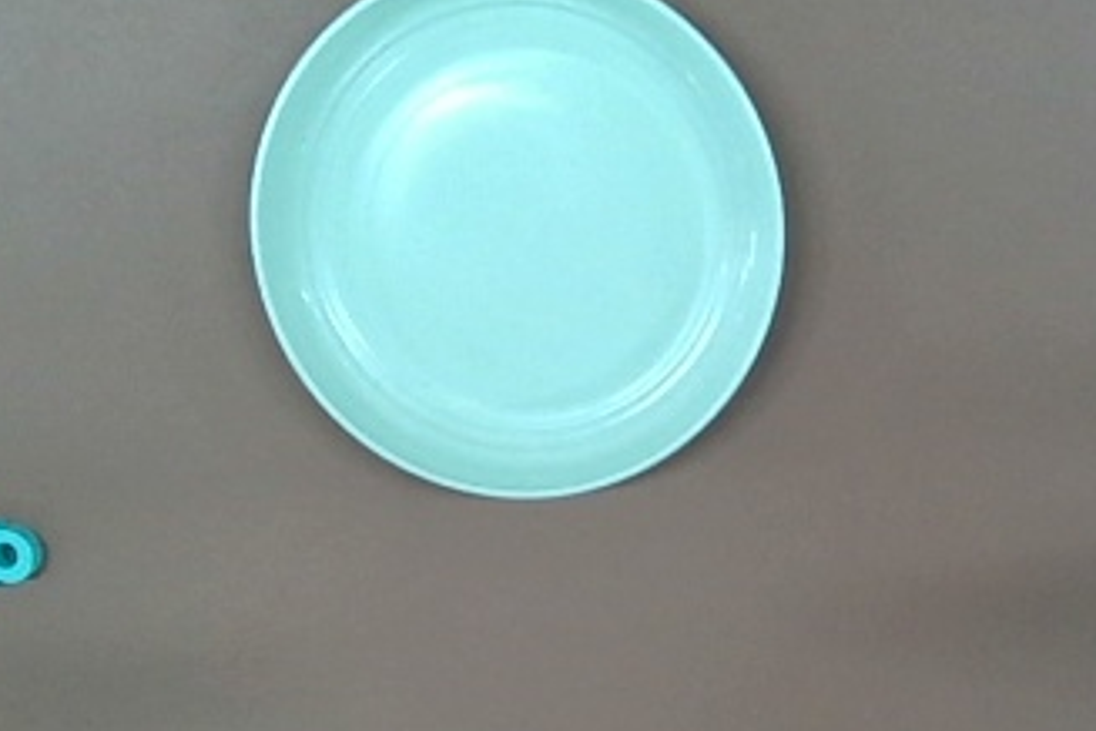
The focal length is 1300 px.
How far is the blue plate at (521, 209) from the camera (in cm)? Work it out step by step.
Real size ~ 19.7 cm
Edges: (253, 228), (782, 228)
Size in the image = 782 - 253 = 529 px
Depth = focal length * real size / size in the image = 1300 * 19.7 / 529 = 48.4 cm
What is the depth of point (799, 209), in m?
0.500
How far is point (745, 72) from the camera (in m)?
0.485
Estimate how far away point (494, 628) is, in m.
0.556
